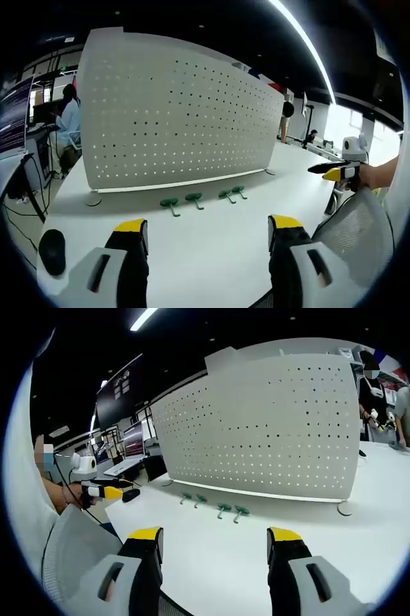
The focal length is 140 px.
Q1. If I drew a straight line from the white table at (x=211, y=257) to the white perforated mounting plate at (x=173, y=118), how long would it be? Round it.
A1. 31 centimeters.

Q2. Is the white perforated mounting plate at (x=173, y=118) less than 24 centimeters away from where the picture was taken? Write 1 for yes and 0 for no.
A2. 0

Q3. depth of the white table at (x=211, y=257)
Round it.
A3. 19 centimeters.

